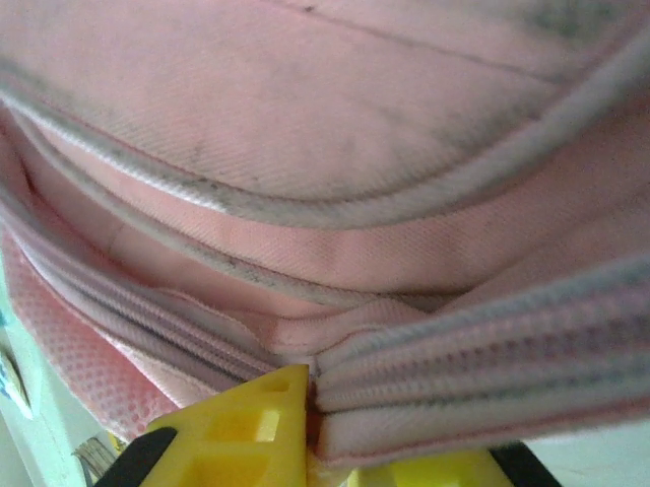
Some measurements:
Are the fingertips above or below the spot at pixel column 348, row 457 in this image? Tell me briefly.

In the image, the fingertips are above the spot at pixel column 348, row 457.

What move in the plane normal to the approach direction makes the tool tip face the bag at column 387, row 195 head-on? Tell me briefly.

Roughly 13 millimetres to the right and 42 millimetres up.

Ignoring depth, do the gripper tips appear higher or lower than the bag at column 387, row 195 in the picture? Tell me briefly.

The gripper tips are lower in the picture.

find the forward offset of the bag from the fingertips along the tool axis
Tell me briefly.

15 millimetres.

